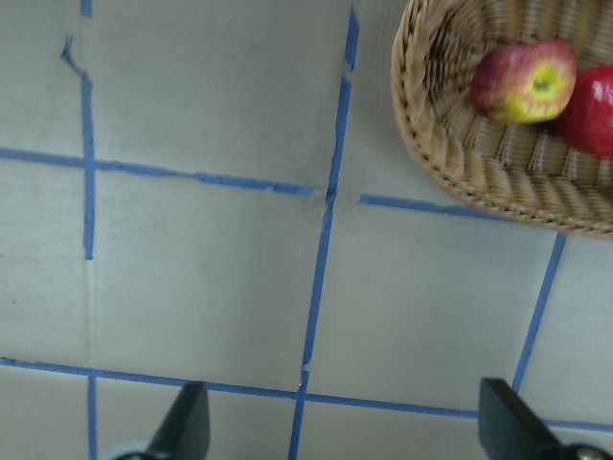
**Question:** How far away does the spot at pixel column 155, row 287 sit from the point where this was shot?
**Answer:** Approx. 18.4 in.

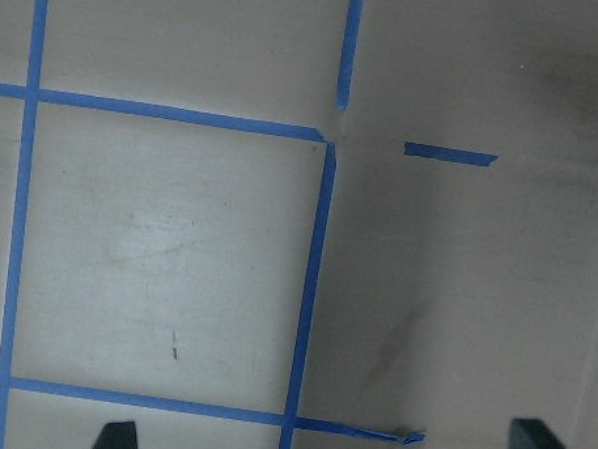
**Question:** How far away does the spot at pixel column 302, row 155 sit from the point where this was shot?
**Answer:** Approx. 18.7 in.

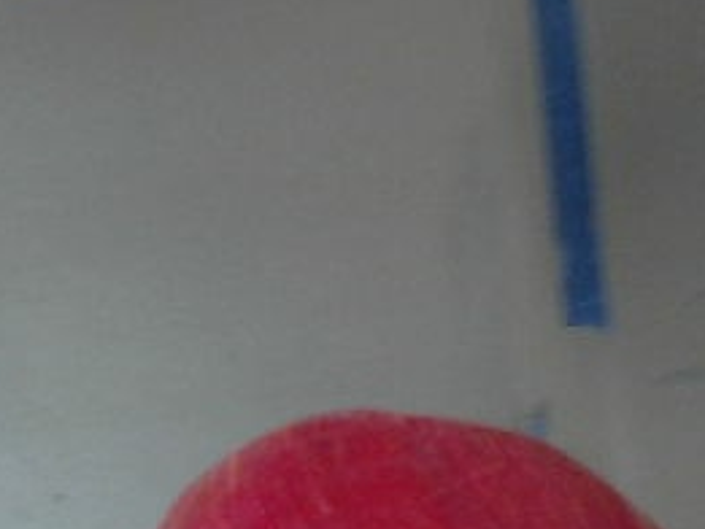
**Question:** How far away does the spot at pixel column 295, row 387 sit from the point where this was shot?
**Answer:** Approx. 11.7 in.

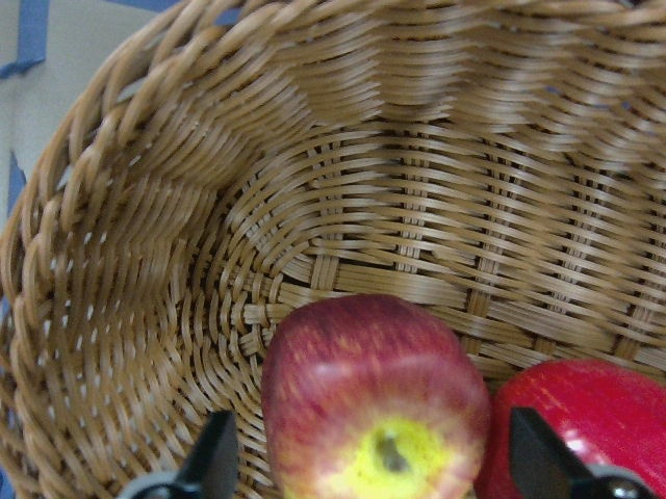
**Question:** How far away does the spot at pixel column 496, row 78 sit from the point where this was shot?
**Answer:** Approx. 5.8 in.

